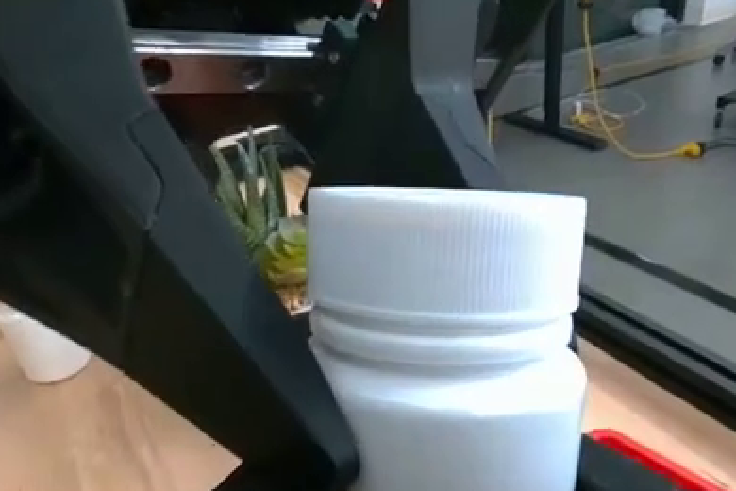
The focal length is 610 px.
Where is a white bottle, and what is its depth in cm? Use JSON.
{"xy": [444, 265], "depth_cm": 6.6}
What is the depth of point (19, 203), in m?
0.088
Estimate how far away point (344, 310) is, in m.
0.070
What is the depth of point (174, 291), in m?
0.069
